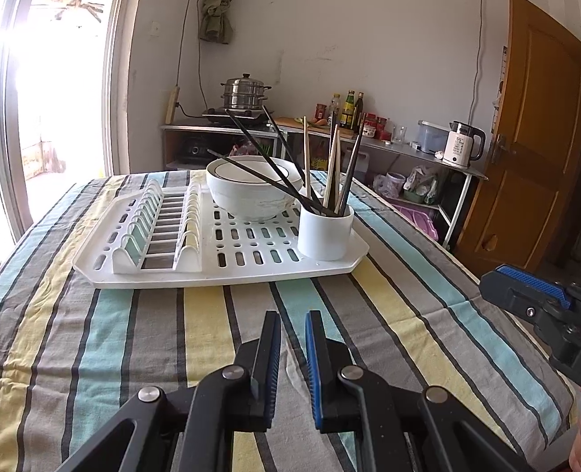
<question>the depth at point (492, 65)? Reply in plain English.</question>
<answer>The depth of point (492, 65) is 119.4cm.</answer>
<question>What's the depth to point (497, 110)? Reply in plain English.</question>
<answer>Seen from the camera, point (497, 110) lies at a depth of 111.7cm.</answer>
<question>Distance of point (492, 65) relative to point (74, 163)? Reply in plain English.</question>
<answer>Straight-line distance, point (74, 163) to point (492, 65): 277.6cm.</answer>
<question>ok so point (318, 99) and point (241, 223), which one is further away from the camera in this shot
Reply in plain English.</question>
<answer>Comparing point (241, 223) and point (318, 99), the more distant object is point (318, 99).</answer>
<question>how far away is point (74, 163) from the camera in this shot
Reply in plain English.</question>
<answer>The camera sees point (74, 163) at a depth of 128.8cm.</answer>
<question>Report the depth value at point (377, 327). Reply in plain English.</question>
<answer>The estimated depth of point (377, 327) from the camera is 26.9cm.</answer>
